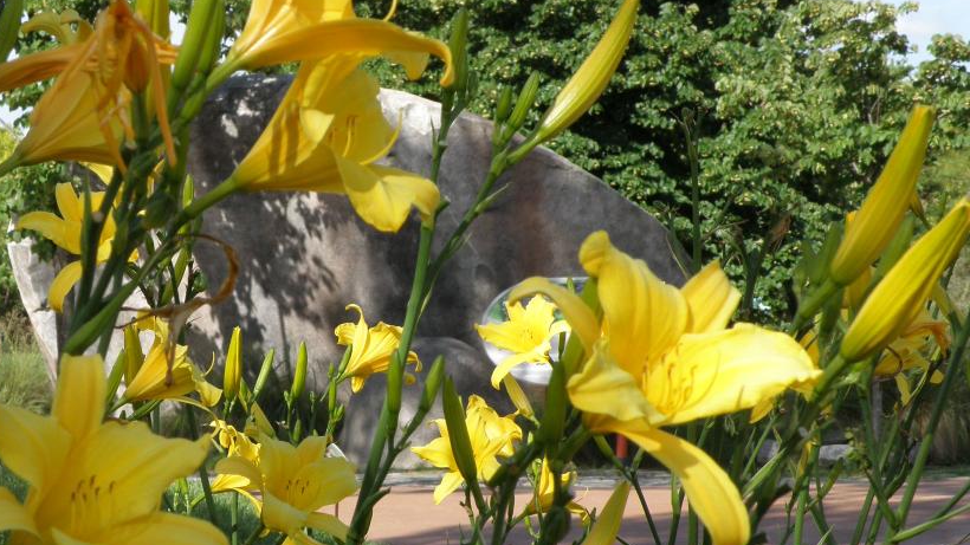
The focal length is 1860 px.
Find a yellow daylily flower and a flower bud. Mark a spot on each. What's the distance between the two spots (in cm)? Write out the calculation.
Yellow daylily flower: at (672, 370), depth ≈ 64.4 cm
Flower bud: at (884, 202), depth ≈ 68.4 cm
Gap across the image ≈ 10.6 cm
Depth gap = 68.4 - 64.4 = 4.0 cm
Total distance = √(gap across the image² + depth gap²) = √(10.6² + 4.0²) = 11.3 cm
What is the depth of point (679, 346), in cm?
64.3
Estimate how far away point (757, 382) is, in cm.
61.8
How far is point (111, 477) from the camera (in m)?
0.594
